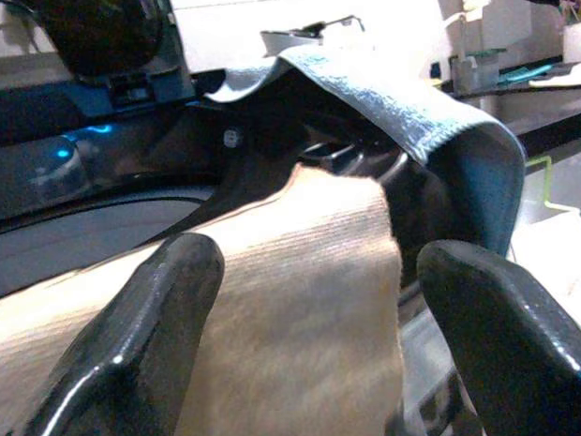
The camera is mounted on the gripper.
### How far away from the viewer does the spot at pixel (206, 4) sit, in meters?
It's 0.850 meters away.

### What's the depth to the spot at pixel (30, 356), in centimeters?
Estimated at 8.8 centimeters.

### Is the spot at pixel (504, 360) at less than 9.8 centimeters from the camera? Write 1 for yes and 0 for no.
1

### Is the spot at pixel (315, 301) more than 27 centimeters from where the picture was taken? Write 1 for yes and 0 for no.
0

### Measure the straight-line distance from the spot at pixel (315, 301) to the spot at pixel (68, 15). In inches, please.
It's about 17.6 inches.

